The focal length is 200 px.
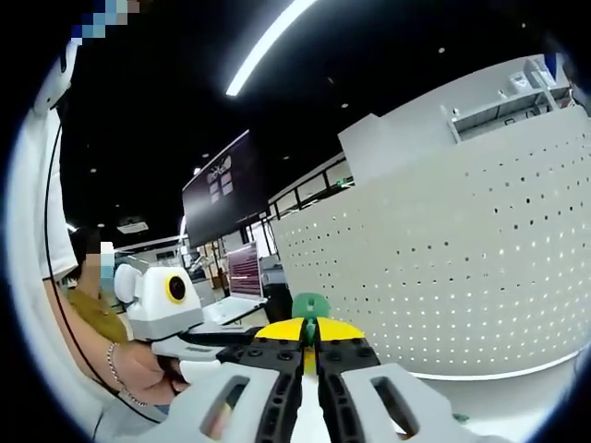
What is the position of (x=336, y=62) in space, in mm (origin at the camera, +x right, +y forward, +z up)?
(355, 1694, 1968)

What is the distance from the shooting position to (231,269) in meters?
0.956

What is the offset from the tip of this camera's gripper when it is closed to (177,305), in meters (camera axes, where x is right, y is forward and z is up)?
(-0.128, 0.011, -0.016)

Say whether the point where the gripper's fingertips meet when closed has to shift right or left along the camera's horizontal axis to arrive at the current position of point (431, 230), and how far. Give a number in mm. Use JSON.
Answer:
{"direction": "right", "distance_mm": 155}

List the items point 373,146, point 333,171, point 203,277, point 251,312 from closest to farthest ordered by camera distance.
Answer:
point 251,312, point 373,146, point 333,171, point 203,277

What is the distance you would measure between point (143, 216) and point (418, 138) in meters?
6.271

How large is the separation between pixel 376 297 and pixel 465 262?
0.538 feet

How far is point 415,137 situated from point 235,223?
8.607 feet

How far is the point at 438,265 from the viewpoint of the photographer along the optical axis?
0.720 feet

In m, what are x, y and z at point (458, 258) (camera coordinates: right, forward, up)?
(0.198, 0.196, -0.042)

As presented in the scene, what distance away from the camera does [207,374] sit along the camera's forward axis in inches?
3.65

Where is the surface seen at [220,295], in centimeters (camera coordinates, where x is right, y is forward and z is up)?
(-198.7, 398.1, -158.2)

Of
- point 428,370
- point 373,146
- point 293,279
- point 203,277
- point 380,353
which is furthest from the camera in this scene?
point 203,277

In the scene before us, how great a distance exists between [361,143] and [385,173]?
2909mm

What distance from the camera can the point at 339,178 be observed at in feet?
12.638

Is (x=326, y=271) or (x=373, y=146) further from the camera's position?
(x=373, y=146)

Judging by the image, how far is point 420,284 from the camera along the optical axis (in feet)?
0.794

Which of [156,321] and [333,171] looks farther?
[333,171]

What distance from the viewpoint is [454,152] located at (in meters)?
0.178

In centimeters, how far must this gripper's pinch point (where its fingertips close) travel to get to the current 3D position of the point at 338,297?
26.4

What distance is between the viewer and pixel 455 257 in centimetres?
19.9

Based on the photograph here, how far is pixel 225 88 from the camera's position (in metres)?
1.404

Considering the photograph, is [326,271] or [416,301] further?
[326,271]

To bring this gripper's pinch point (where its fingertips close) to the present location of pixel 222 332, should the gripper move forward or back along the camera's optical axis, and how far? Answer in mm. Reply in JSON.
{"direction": "forward", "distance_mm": 23}

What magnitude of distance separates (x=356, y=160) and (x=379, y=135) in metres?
0.544

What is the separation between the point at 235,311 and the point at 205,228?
414 millimetres

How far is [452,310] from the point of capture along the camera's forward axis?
20.3 cm
